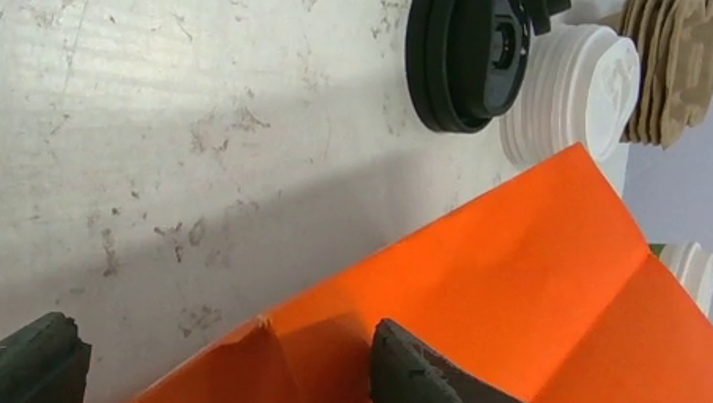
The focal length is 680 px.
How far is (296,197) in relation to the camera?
0.929ft

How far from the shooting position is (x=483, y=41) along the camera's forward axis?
337 millimetres

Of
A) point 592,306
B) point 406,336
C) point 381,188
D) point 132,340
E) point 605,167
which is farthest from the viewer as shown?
point 605,167

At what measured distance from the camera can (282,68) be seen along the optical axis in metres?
0.265

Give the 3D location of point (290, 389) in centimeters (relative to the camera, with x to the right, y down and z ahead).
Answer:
(-1.4, 3.9, 13.8)

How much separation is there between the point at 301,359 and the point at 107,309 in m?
0.091

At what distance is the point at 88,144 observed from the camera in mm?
192

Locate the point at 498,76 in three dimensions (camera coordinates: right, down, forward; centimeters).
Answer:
(6.9, -6.2, 36.4)

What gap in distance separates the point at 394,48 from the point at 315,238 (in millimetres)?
101

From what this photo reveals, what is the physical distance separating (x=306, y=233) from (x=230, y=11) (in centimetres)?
9.9

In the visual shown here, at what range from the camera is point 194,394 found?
148 millimetres

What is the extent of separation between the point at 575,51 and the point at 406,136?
0.144m

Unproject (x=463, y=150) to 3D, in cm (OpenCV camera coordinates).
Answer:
(6.1, -2.9, 41.7)

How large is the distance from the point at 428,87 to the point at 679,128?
28.8cm

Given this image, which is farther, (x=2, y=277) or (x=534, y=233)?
(x=534, y=233)

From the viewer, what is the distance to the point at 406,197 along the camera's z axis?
36.4cm

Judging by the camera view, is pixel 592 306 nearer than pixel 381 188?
Yes

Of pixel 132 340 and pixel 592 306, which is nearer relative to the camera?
pixel 132 340

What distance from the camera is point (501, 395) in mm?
100

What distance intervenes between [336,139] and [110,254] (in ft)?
0.417

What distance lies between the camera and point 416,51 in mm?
341

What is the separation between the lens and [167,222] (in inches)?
8.76

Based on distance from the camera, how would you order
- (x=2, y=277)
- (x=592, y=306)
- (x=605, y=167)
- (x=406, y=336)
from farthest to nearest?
(x=605, y=167) → (x=592, y=306) → (x=2, y=277) → (x=406, y=336)
